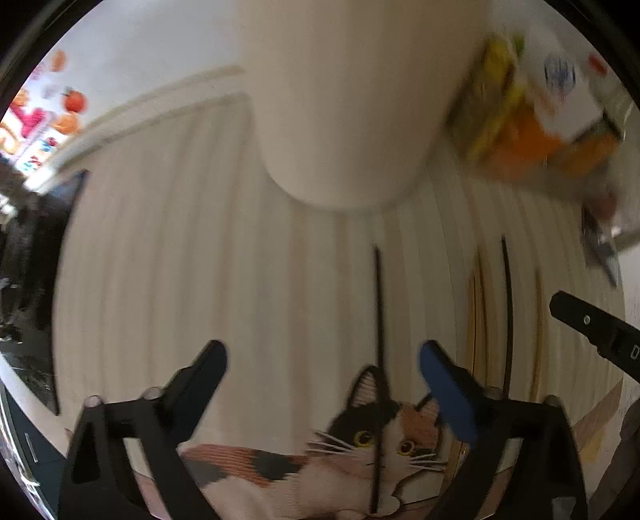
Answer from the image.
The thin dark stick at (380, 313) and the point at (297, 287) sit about 0.062 metres from each other.
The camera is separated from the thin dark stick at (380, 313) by 0.170 metres.
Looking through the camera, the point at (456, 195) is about 0.191 metres away.
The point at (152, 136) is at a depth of 0.228 metres.
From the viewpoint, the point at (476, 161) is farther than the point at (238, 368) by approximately 0.029 metres.
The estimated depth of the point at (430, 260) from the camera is 0.178 metres.
